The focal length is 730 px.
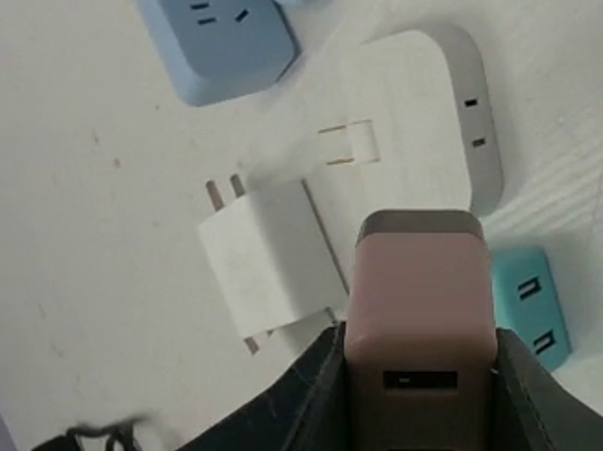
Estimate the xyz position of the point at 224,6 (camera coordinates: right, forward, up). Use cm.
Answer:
(-2.7, 28.5, 8.2)

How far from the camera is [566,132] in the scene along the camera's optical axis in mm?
206

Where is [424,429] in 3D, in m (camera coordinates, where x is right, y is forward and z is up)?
(0.022, 0.125, -0.036)

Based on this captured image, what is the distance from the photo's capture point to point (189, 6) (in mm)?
281

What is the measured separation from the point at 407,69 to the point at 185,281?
0.239 m

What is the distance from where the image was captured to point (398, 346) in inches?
4.72

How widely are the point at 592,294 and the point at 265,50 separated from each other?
0.153 m

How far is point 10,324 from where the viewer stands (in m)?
0.748

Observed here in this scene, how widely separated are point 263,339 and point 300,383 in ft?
0.738

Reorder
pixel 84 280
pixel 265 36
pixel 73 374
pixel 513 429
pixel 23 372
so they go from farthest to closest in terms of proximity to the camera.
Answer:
1. pixel 23 372
2. pixel 73 374
3. pixel 84 280
4. pixel 265 36
5. pixel 513 429

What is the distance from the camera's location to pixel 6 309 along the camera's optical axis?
0.746 meters

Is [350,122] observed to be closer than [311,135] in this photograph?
Yes

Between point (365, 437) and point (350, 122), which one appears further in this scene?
point (350, 122)

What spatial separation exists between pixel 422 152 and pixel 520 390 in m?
0.141

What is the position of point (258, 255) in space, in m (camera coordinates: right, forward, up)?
(-0.016, 0.303, -0.013)

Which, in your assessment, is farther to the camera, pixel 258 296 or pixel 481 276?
pixel 258 296

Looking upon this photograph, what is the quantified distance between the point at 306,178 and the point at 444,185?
0.095m

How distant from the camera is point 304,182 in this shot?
314 millimetres

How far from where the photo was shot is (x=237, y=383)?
1.365 ft

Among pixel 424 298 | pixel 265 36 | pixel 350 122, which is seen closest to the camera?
pixel 424 298

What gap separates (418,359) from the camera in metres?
0.120

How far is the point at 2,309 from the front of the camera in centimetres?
75.8

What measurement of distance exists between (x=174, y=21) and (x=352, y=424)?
202 millimetres
